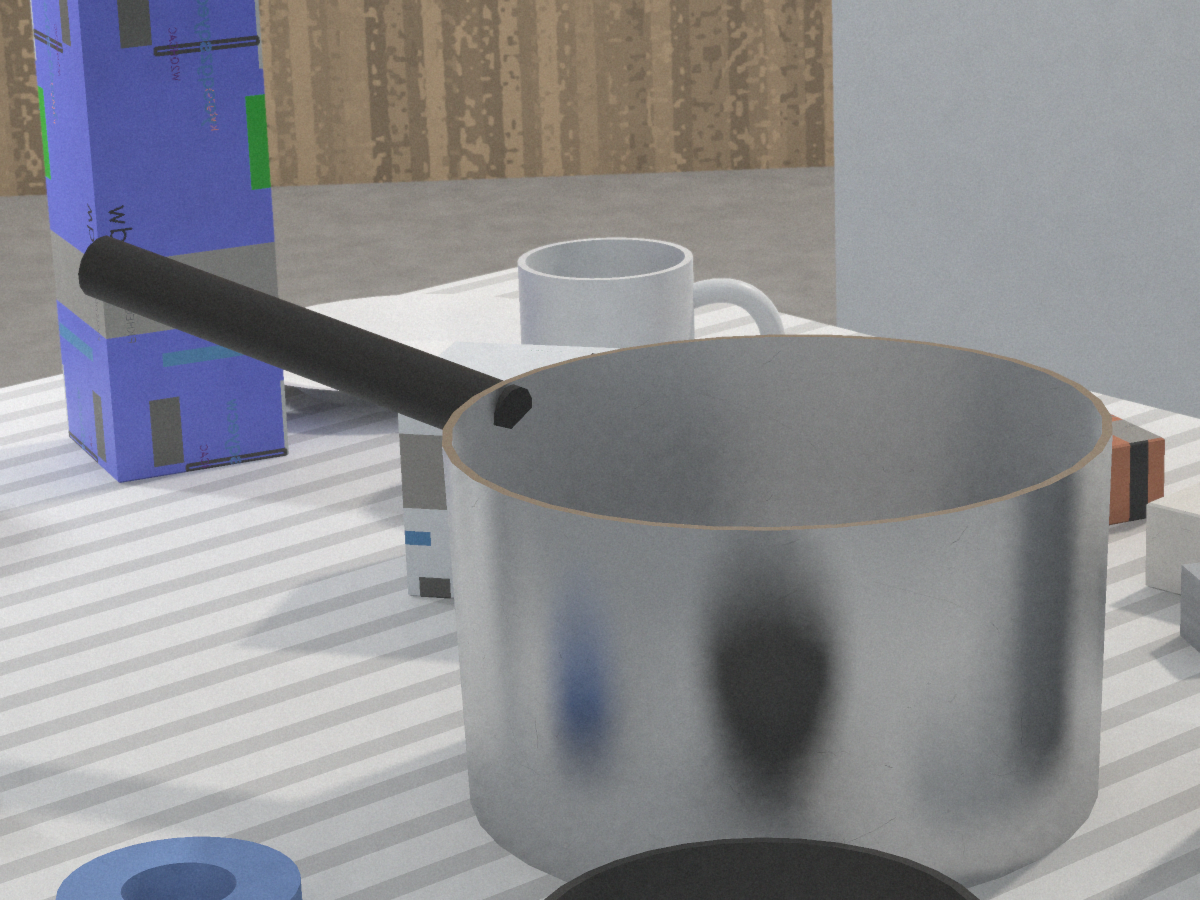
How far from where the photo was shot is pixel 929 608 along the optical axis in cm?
88.6

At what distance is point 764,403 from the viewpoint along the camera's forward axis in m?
1.064

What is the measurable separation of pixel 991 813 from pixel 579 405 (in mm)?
209

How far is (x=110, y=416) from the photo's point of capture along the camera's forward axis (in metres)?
1.307

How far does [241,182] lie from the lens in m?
1.301

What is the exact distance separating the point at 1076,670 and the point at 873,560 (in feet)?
0.302

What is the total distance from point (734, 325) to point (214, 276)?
0.479 meters

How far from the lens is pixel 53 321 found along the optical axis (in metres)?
3.988

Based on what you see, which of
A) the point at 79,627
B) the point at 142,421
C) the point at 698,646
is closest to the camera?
the point at 698,646

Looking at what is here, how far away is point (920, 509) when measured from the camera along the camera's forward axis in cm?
105.9

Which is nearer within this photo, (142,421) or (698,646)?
(698,646)

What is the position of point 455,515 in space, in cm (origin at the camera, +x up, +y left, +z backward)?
(-1.9, 4.2, -94.5)

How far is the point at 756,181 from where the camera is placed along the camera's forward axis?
15.091 feet

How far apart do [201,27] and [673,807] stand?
0.492m

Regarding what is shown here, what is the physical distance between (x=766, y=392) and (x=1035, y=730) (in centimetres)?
18.7

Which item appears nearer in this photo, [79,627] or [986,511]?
[986,511]

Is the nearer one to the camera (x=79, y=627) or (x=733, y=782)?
(x=733, y=782)

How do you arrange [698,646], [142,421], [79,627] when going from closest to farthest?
1. [698,646]
2. [79,627]
3. [142,421]

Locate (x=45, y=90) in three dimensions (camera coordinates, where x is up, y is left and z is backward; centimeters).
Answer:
(14.7, 22.7, -132.1)

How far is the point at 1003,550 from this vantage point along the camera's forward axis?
893 mm

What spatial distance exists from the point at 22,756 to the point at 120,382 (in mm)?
291

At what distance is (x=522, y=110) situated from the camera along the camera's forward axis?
4.649 m

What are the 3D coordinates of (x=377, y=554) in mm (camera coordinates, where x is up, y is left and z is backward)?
(-39, 84, -1217)
